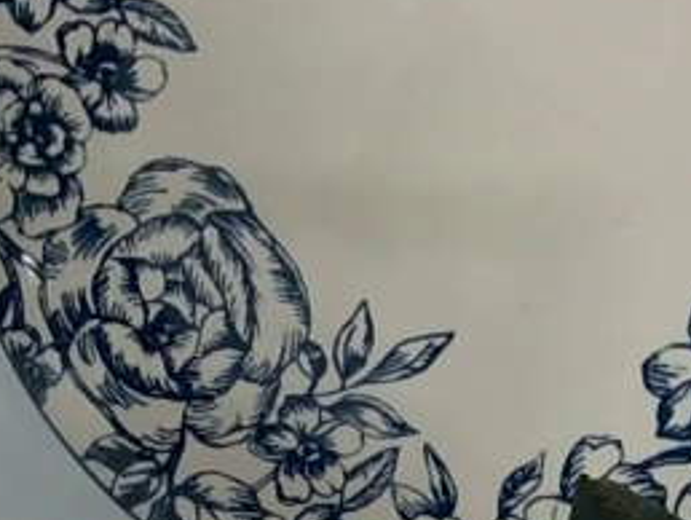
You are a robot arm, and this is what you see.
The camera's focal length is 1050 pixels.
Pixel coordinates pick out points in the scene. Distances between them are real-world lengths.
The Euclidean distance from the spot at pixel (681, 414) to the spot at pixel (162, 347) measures 0.12 m.
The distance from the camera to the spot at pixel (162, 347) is 0.26 m.
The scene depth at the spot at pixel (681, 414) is 0.23 m.
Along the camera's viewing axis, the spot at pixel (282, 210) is 0.24 m out.
